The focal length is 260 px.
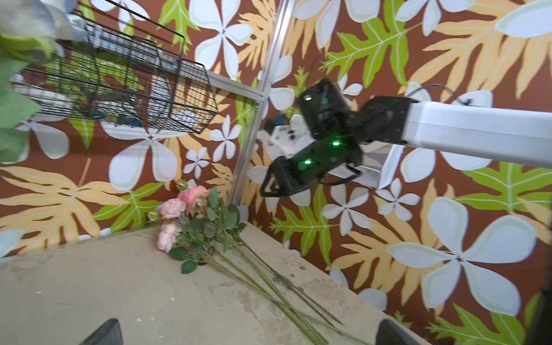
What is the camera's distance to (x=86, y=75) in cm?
44.3

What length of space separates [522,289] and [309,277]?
1.434 ft

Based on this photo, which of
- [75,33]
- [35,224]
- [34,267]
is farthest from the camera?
[35,224]

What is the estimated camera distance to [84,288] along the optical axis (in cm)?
39.9

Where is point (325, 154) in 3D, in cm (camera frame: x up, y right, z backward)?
(2.5, 7.7, -42.7)

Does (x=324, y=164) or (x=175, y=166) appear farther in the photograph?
(x=175, y=166)

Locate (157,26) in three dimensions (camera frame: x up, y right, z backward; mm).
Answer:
(280, -248, -523)

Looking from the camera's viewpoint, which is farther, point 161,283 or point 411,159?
point 411,159

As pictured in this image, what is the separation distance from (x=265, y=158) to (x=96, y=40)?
58.0cm

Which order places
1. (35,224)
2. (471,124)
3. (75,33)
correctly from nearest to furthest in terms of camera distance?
(75,33)
(471,124)
(35,224)

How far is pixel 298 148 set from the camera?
18.81 inches

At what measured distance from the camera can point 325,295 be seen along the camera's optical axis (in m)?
0.63

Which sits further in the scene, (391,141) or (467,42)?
(467,42)

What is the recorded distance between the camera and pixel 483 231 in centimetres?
60.6

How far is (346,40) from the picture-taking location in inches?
29.46

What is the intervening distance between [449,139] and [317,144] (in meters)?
0.17

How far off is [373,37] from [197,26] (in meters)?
0.44

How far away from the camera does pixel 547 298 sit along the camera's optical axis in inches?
12.90

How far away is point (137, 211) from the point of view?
63.7 cm

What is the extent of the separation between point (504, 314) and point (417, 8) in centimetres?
67.0

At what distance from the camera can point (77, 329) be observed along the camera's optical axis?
1.093ft

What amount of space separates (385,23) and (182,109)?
1.801 feet

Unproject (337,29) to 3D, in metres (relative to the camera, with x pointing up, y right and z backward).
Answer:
(0.370, 0.164, -0.760)
